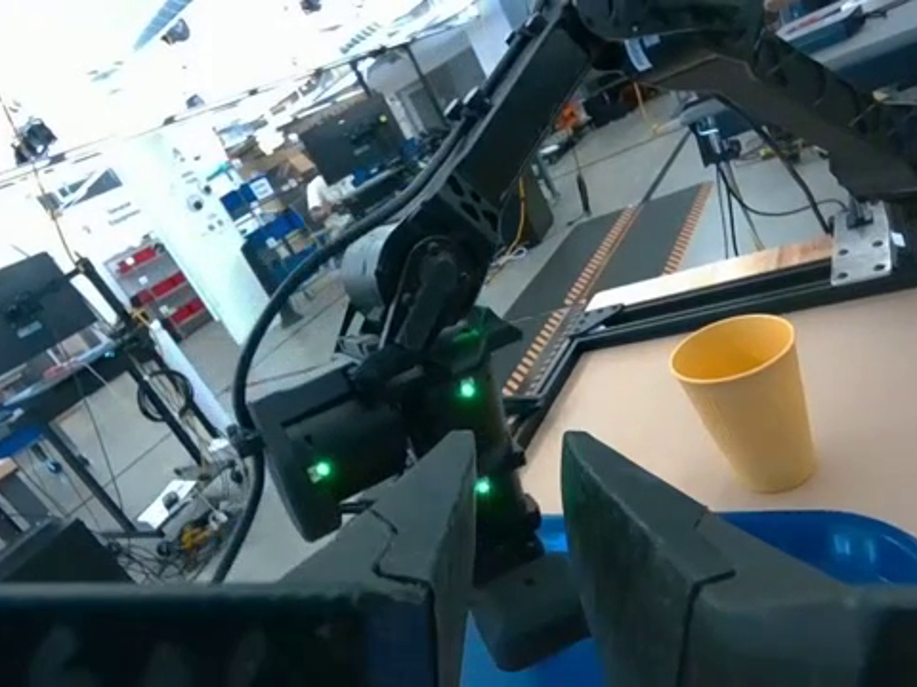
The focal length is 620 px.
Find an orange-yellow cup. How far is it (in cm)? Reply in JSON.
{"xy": [746, 397], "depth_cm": 39.8}
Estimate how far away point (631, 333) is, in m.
0.737
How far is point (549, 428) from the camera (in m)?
0.659
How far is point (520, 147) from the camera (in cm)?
34.1
